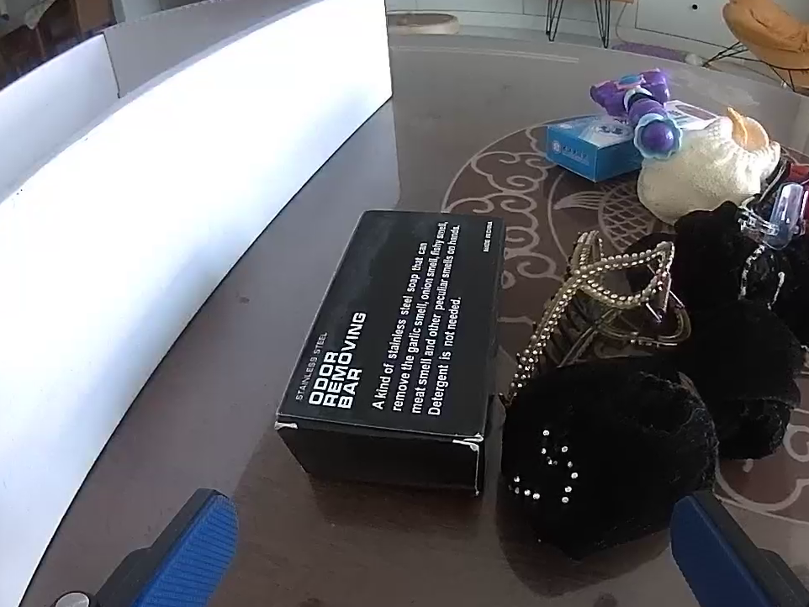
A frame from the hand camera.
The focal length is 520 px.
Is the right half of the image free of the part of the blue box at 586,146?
no
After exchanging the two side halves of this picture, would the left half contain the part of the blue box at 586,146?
yes
